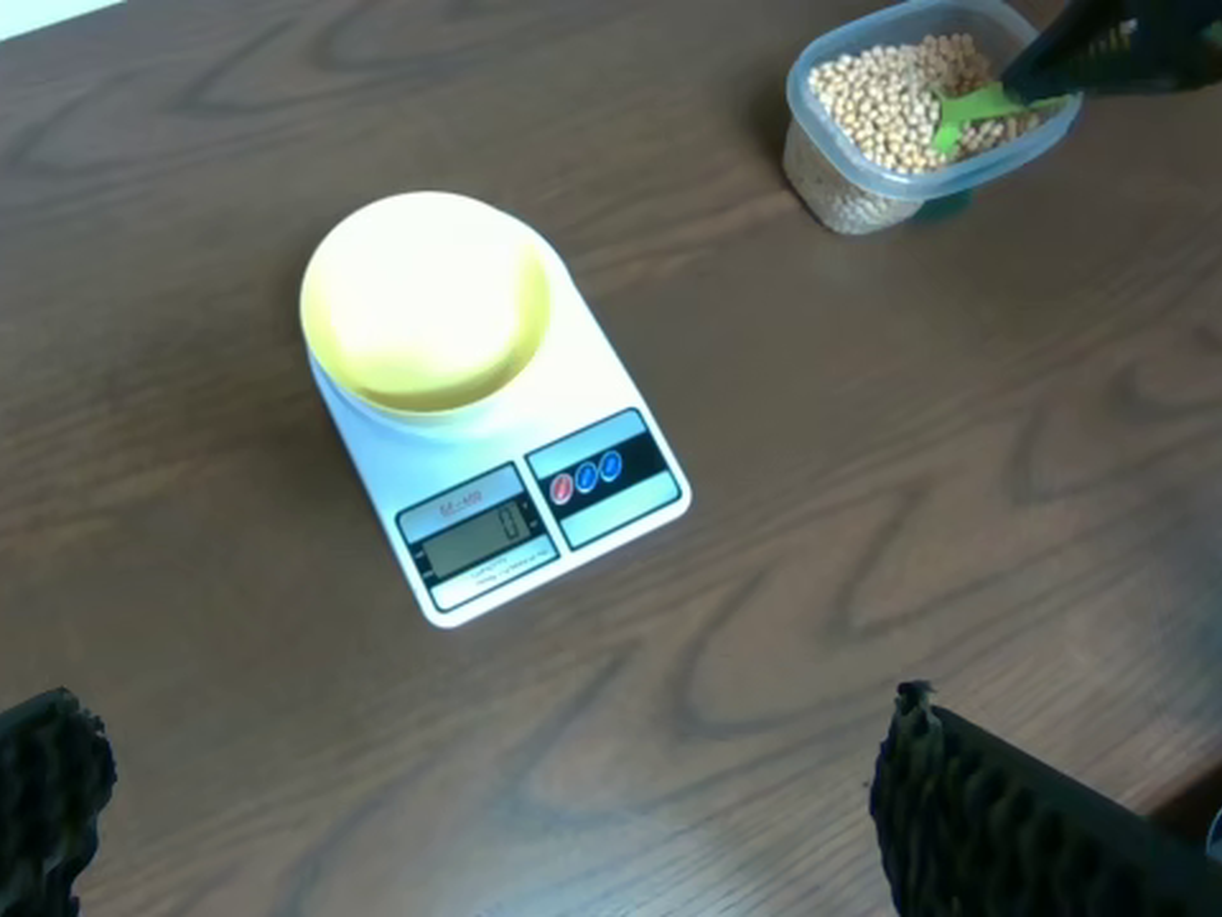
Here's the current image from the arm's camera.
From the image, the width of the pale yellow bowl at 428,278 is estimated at 12 cm.
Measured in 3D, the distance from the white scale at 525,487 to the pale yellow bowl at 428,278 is 12 cm.
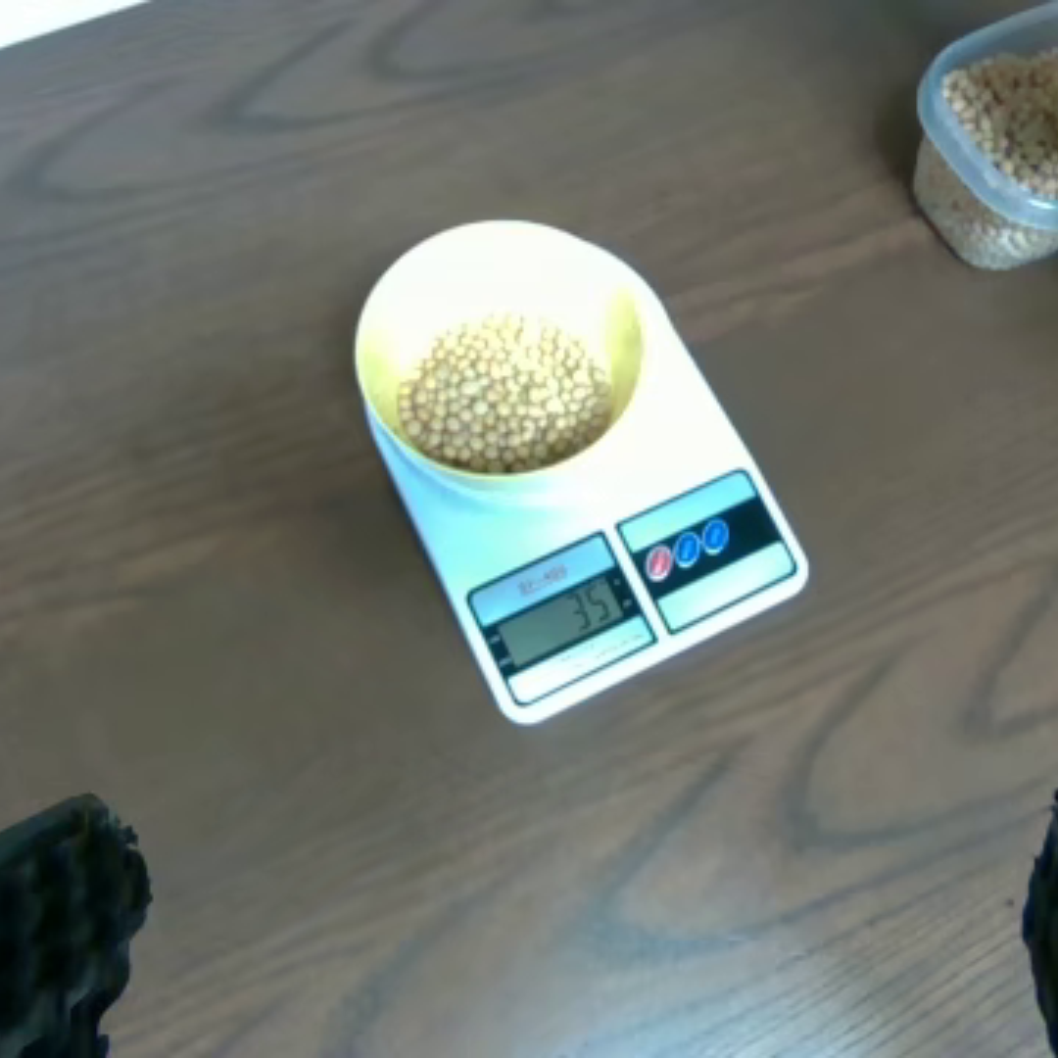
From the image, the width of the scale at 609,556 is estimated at 15 cm.
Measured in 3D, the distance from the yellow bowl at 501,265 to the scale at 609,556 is 14 cm.
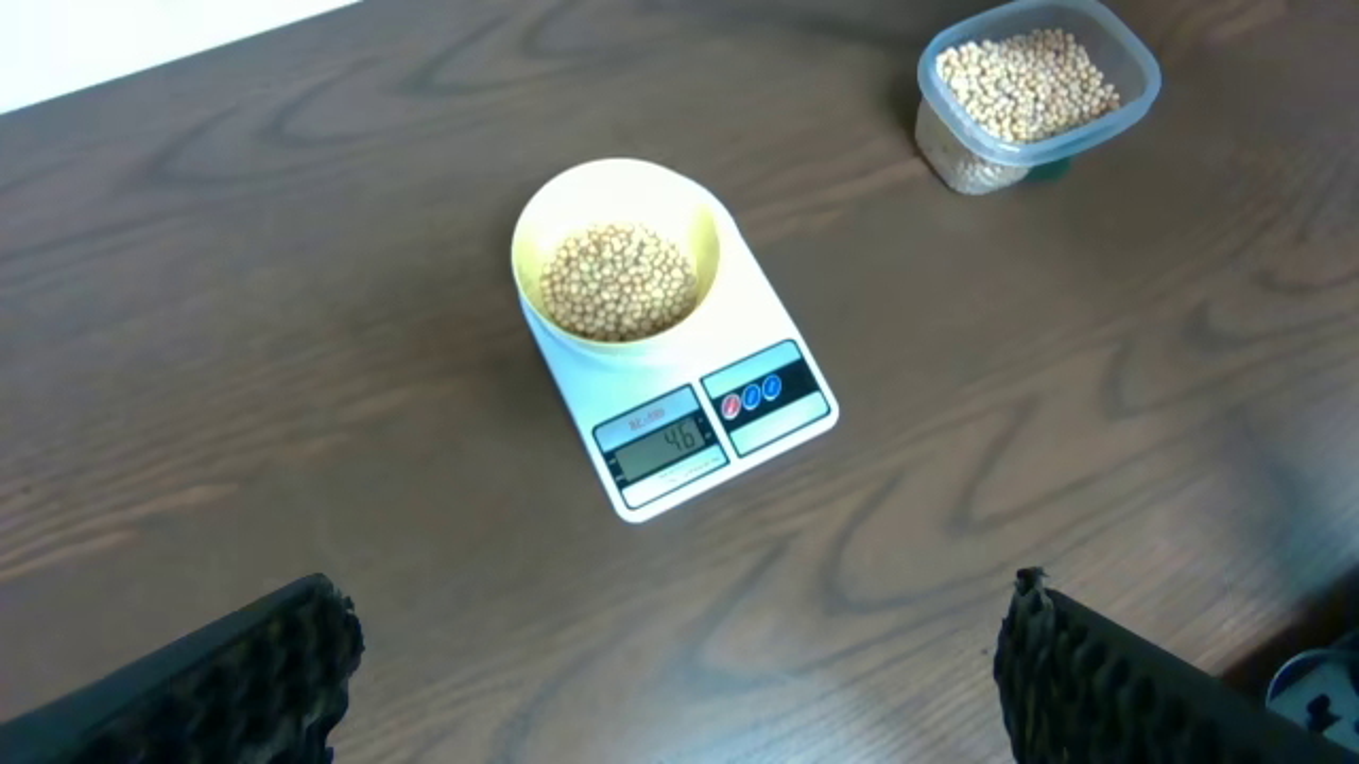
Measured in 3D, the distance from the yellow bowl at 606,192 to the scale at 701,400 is 14 cm.
